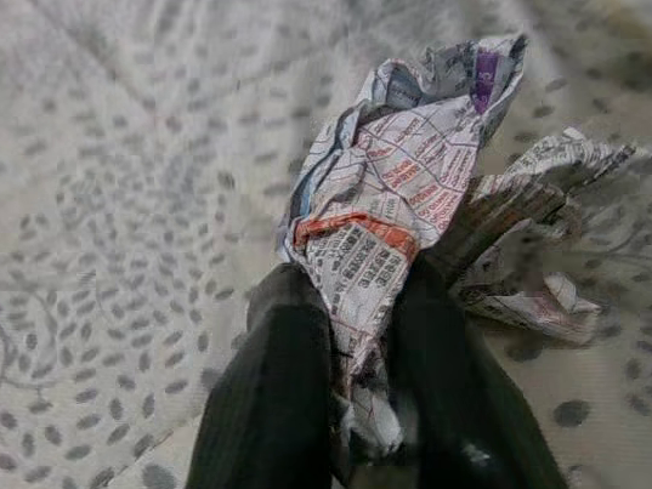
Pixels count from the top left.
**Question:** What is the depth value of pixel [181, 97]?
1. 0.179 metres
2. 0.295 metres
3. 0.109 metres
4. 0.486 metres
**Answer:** 1

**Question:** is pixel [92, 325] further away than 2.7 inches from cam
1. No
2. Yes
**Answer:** 2

